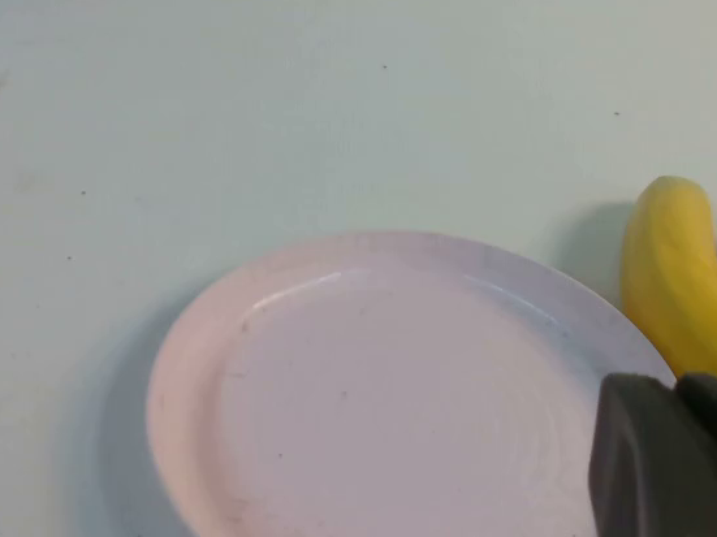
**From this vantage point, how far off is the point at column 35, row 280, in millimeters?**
335 mm

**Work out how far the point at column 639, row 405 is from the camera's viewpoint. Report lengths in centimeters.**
9.9 cm

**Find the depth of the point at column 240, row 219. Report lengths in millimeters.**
381 mm

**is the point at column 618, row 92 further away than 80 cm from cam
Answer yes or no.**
no

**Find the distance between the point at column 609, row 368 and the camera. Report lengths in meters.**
0.313 m

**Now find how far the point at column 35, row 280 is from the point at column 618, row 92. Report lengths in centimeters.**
38.5 cm

